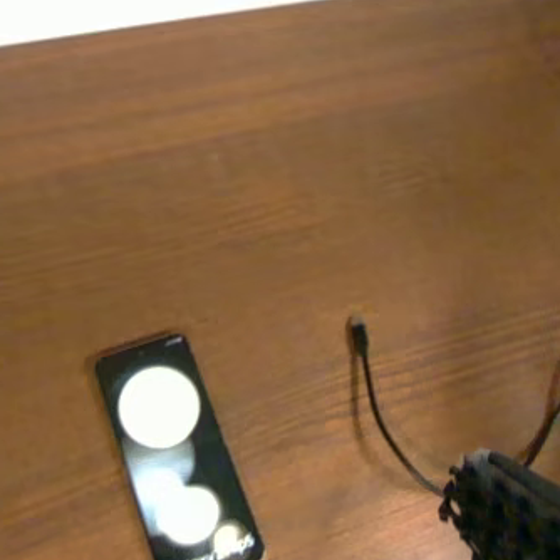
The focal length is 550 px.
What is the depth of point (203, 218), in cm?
45.7
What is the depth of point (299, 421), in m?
0.400
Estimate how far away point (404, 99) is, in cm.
54.4
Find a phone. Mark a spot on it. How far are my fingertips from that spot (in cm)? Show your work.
Where the fingertips would meet: pixel (213, 477), depth ≈ 9.5 cm
Phone: pixel (202, 528), depth ≈ 36.0 cm
Ahead = object depth − fingertip depth = 36.0 − 9.5 = 26.5 cm
Right of the fingertips ≈ -1.0 cm
Down from the fingertips ≈ 12.9 cm
Distance = √(ahead² + right² + down²) = √(26.5² + (-1.0)² + 12.9²) = 29.5 cm
